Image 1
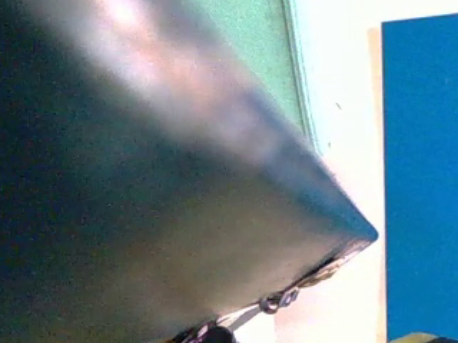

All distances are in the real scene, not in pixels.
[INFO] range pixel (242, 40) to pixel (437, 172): 0.385 m.
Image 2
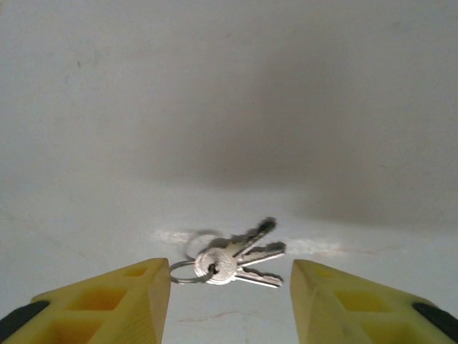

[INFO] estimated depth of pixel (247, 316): 0.134 m.
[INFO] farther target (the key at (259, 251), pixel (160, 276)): The key at (259, 251).
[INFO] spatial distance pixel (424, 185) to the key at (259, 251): 0.067 m.
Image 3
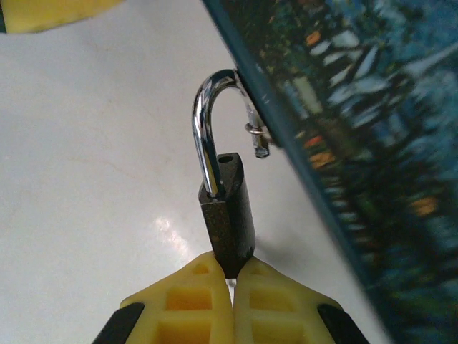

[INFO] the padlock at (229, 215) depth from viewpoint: 0.073 m.
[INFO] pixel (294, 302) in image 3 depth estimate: 0.066 m.
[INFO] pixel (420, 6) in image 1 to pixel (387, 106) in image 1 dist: 0.113 m.
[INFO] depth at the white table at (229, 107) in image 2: 0.105 m.
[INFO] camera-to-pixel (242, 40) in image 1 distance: 0.357 m.
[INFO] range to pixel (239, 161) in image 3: 0.091 m.
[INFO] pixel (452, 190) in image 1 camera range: 0.652 m.
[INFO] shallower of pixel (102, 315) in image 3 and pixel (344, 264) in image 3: Pixel (344, 264) in image 3.
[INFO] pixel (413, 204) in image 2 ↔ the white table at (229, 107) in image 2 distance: 0.076 m.
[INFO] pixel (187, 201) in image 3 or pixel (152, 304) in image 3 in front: Pixel (152, 304) in image 3.
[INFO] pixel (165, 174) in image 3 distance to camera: 0.179 m.
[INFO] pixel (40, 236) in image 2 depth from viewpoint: 0.150 m.
